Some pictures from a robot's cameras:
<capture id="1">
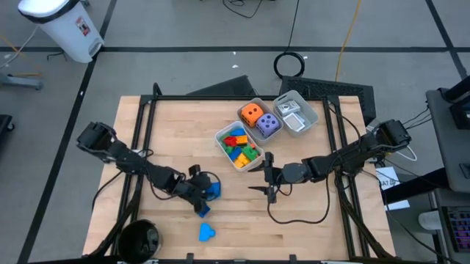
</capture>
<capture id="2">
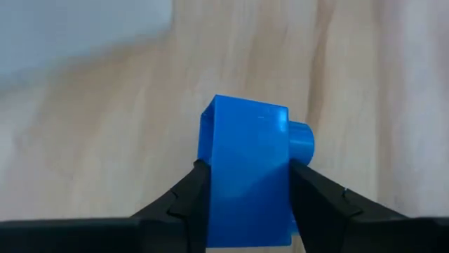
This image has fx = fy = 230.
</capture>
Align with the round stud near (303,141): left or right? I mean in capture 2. Right
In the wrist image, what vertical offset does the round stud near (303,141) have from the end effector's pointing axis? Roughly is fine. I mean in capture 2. Up: 1 cm
